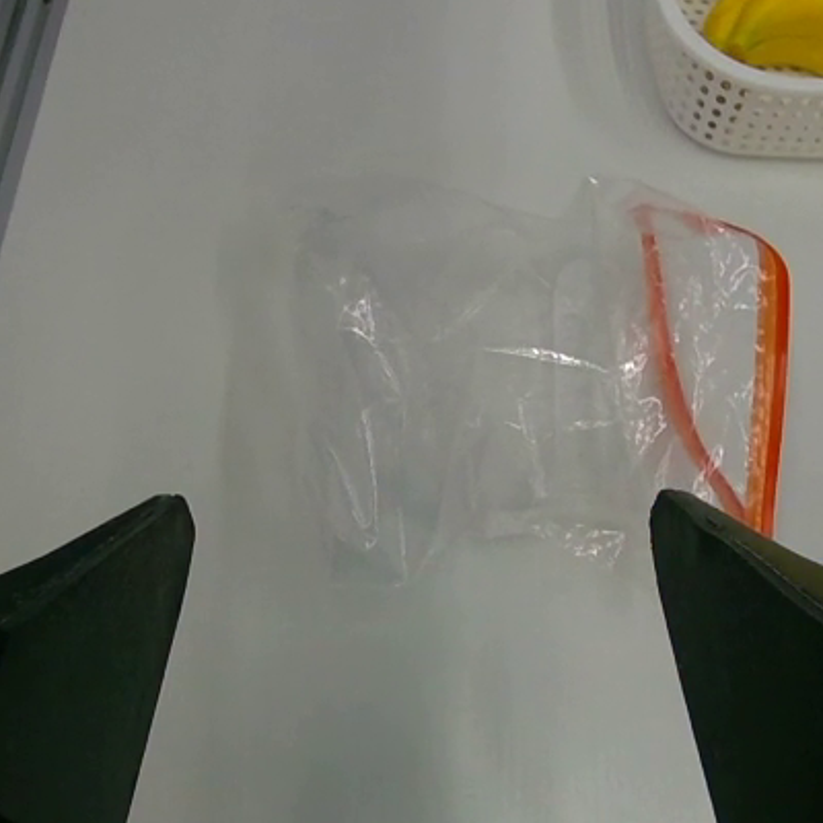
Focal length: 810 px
Operator: The white basket at (739, 110): nearer than 0.74 metres to the end effector's fingertips?
Robot: Yes
